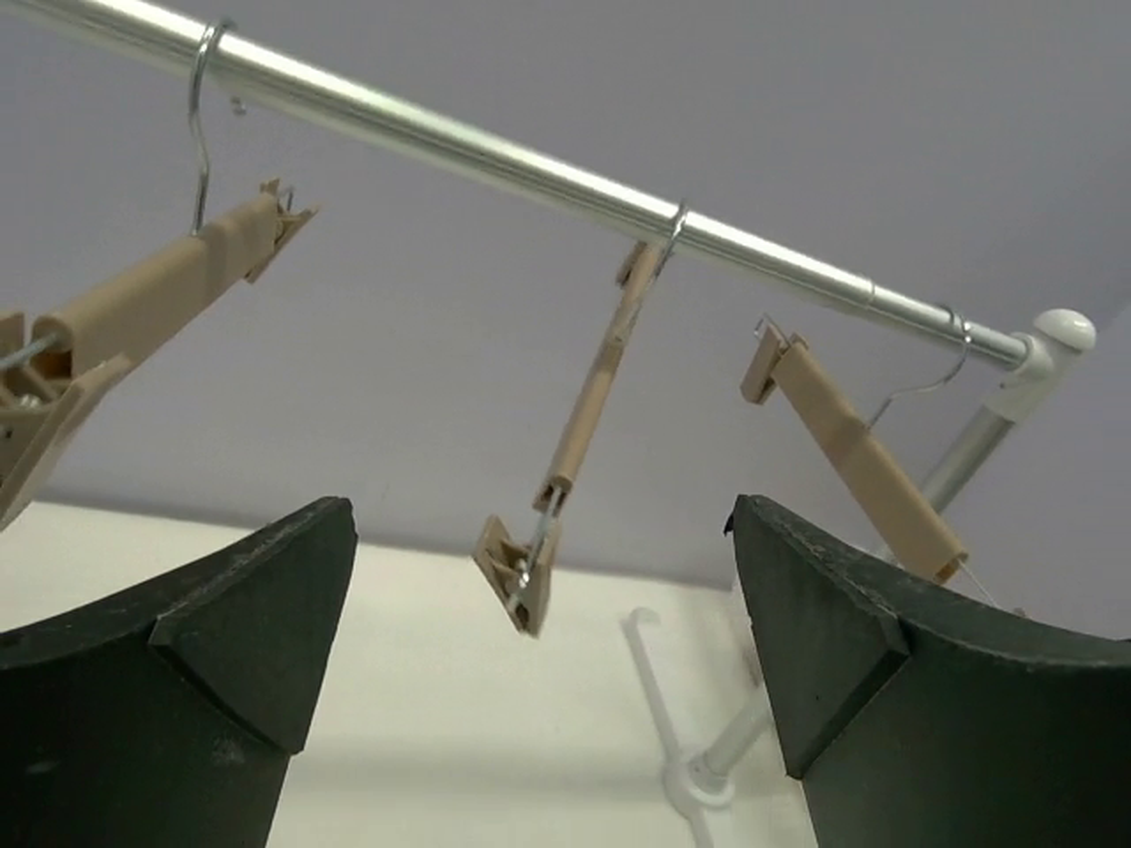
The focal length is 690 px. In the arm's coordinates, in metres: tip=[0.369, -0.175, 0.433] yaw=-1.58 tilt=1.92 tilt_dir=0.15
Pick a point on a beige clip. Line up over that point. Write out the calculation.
Beige clip: at (921, 539)
Spot straight below the gripper: below the image
Gap right in the image: about 0.213 m
Gap up in the image: about 0.145 m
Image right, in the arm's axes = (cos(yaw), sin(yaw)) = (cos(-1.58), sin(-1.58)) = (-0.009, -1.000)
Image up, in the arm's axes = (-sin(yaw), cos(yaw)) = (1.000, -0.009)
Move = gap right * image right + gap up * image up = 0.213 * (-0.009, -1.000) + 0.145 * (1.000, -0.009) = (0.143, -0.214) m
Target = tip + move = (0.369, -0.175) + (0.143, -0.214) = (0.512, -0.389) m
Length of the move = sqrt(0.143^2 + (-0.214)^2) = 0.257 m
Lined up already (within 0.02 m)? 0.257 >= 0.02, so no
